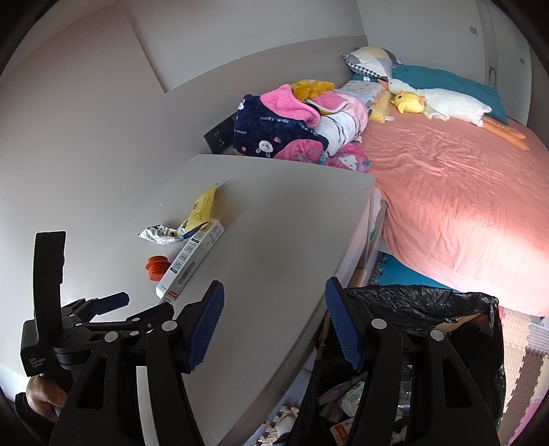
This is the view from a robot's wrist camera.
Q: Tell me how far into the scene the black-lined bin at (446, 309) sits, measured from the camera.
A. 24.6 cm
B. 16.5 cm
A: A.
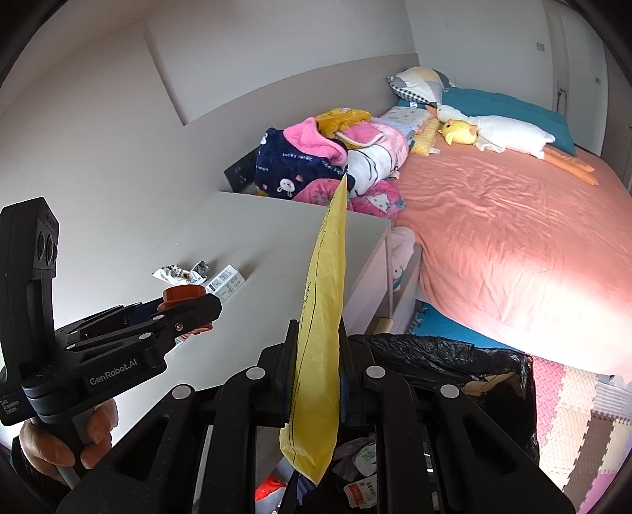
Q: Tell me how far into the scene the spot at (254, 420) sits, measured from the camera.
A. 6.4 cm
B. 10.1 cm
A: A.
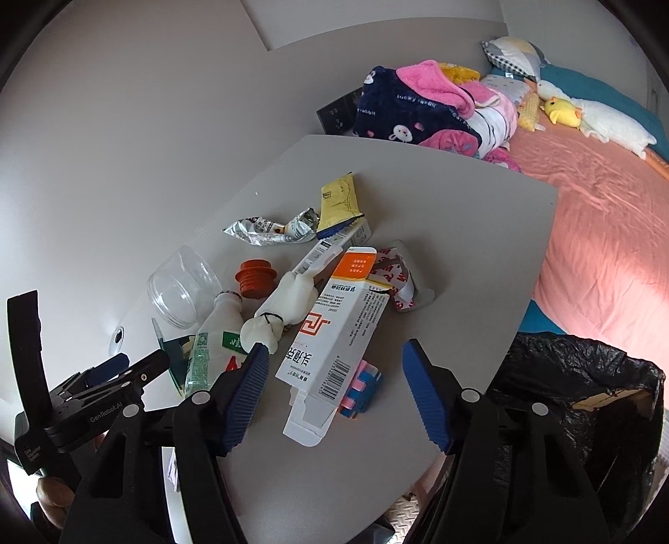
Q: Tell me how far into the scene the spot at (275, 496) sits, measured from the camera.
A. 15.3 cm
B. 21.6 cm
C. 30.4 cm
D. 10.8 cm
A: A.
